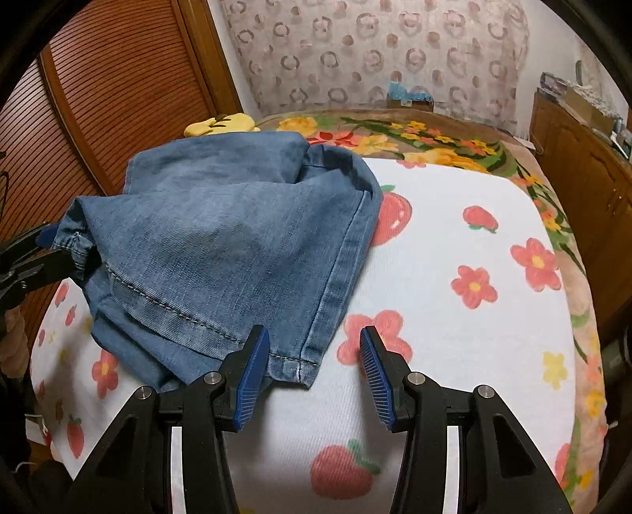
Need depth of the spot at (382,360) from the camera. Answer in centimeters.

9.1 centimeters

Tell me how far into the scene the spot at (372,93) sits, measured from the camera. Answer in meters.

1.446 meters

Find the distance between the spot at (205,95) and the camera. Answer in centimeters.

90.1 centimeters

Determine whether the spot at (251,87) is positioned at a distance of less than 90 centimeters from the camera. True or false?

False

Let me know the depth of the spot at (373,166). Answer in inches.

9.7 inches

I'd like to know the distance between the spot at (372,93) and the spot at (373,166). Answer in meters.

1.746 meters

